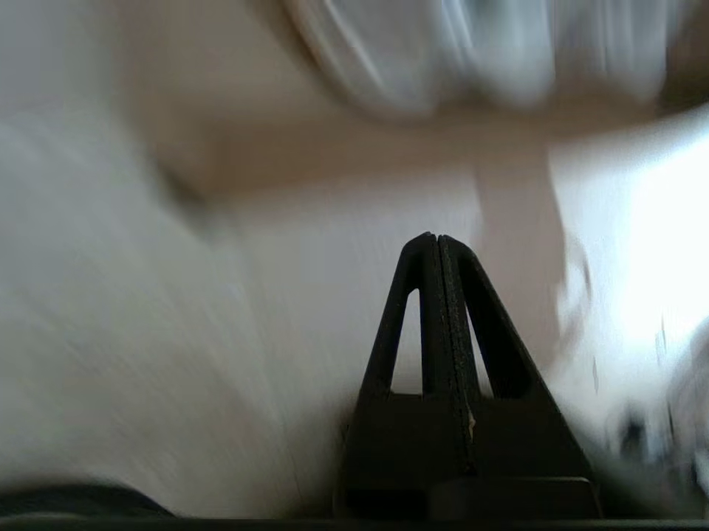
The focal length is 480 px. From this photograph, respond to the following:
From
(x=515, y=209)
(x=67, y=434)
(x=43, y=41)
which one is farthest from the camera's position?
(x=515, y=209)

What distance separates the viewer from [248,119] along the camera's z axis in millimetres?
288

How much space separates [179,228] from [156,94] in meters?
0.08

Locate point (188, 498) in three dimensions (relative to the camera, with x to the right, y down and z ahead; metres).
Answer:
(-0.135, 0.191, 0.400)

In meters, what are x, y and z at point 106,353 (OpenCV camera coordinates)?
(-0.151, 0.054, 0.307)

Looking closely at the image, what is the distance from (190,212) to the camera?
0.968ft

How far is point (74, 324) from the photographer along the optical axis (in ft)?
0.95

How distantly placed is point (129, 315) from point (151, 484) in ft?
0.50

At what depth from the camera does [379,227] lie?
379 mm

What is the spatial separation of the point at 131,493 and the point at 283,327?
0.17 metres

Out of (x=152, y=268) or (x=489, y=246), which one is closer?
(x=152, y=268)

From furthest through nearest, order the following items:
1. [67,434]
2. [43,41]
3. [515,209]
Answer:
1. [515,209]
2. [67,434]
3. [43,41]

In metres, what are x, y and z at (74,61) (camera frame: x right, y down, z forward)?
(-0.129, -0.095, 0.234)

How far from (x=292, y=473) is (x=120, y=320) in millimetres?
241

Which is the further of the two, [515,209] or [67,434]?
[515,209]

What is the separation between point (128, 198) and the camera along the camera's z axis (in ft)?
0.90

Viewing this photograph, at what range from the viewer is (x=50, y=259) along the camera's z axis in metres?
0.27

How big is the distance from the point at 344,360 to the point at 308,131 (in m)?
0.21

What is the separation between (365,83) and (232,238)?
13.4 cm

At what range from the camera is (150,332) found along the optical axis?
0.32m

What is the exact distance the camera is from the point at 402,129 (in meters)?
0.35

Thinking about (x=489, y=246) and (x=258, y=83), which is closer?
(x=258, y=83)

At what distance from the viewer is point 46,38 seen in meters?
0.23
